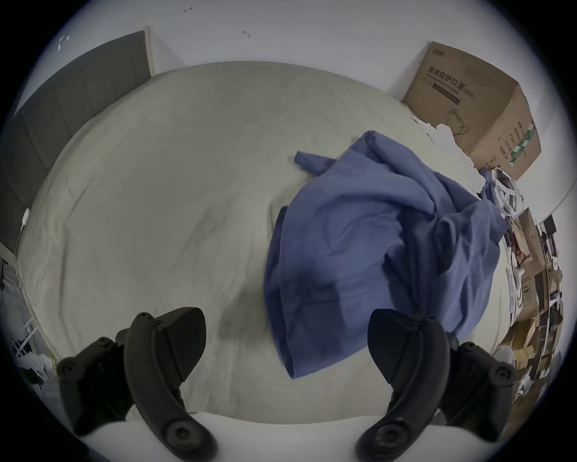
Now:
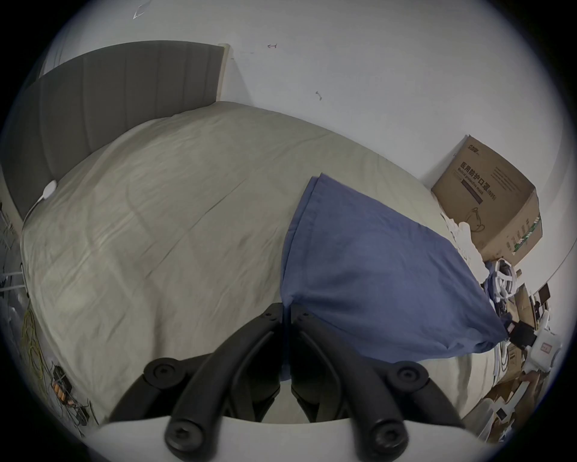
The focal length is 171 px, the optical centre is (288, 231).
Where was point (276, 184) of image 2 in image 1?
[168, 115]
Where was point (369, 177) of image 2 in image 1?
[298, 83]
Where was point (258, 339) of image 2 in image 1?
on the gripper
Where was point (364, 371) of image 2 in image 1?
on the gripper
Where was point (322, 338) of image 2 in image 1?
on the gripper
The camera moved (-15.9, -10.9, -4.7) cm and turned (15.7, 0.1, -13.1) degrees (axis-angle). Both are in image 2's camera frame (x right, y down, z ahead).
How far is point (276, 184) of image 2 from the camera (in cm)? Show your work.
Match in image 1: (168, 115)
Lens distortion: too large to triangulate
Depth by eye ≈ 32.9 cm
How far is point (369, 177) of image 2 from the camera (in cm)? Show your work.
Match in image 1: (298, 83)
Lens distortion: too large to triangulate
Depth by eye ≈ 51.7 cm
